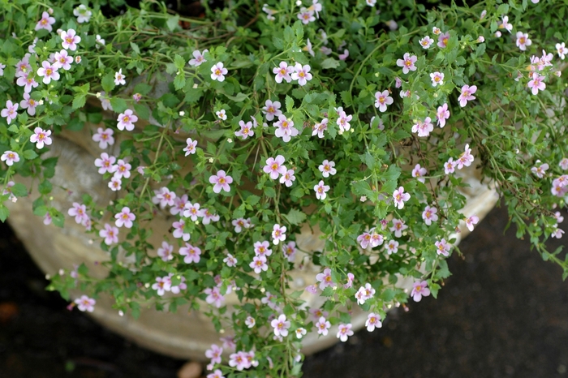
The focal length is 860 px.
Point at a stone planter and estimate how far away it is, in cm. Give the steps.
Position in the image: (150, 320)
Endpoints: (12, 226), (410, 287)
Size in the image = √((410 - 12)² + (287 - 226)²) = 403 px
Real size ≈ 36.0 cm
Distance from the camera = focal length × real size / size in the image = 860 × 36.0 / 403 = 76.8 cm
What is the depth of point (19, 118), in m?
0.552
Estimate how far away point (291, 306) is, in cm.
57.8
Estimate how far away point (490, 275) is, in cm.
95.8
